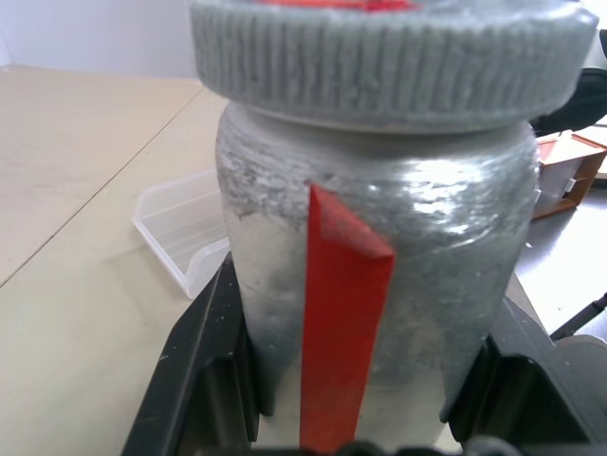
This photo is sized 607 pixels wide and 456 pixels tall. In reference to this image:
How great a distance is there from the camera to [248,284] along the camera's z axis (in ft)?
0.19

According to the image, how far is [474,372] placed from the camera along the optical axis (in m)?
0.06

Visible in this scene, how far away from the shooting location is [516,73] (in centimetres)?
4.6

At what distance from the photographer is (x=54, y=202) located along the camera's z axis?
329mm

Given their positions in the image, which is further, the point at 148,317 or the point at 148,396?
the point at 148,317

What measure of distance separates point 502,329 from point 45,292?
268mm

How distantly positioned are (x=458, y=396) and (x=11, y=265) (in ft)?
1.02

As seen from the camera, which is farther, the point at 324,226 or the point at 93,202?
the point at 93,202

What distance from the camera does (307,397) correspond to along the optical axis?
0.06 m

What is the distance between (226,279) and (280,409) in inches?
1.02

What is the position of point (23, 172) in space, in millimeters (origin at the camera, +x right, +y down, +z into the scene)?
(-292, -60, 378)

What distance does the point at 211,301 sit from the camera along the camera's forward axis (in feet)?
0.22

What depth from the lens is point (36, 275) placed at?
0.819 feet

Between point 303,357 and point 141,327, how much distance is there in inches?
7.30

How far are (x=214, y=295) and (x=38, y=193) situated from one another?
0.36 m

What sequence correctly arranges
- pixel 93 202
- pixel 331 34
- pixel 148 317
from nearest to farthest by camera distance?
pixel 331 34, pixel 148 317, pixel 93 202

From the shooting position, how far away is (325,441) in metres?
0.07

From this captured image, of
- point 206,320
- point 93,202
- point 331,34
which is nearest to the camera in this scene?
point 331,34

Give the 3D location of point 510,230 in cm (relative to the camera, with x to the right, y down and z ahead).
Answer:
(3.1, 0.0, 5.6)

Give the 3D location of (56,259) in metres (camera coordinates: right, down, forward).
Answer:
(-0.178, 0.021, 0.263)

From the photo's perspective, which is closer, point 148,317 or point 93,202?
point 148,317

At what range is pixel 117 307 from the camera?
22.6 cm

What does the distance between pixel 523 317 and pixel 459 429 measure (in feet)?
0.08
